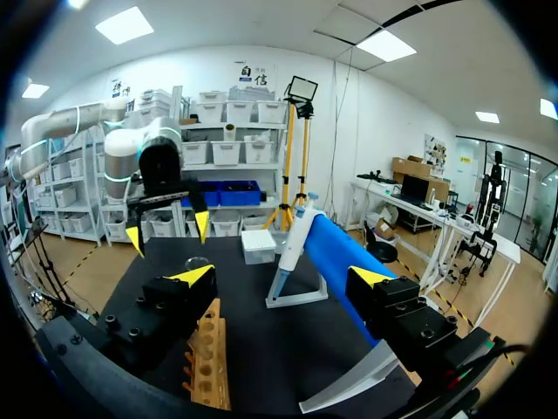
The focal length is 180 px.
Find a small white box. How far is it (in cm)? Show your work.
Position in the image: (259, 245)
Endpoints: (242, 248), (275, 245)
Apparent span = sqrt((275 - 242)^2 + (248 - 245)^2) = 33 px
Real span ≈ 10.8 cm
Depth = focal length * real span / apparent span = 180 * 10.8 / 33 = 58.9 cm
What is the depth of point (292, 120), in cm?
164.7
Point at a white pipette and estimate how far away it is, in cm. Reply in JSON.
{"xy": [293, 247], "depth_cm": 30.8}
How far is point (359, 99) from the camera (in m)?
2.40
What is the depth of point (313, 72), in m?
2.11
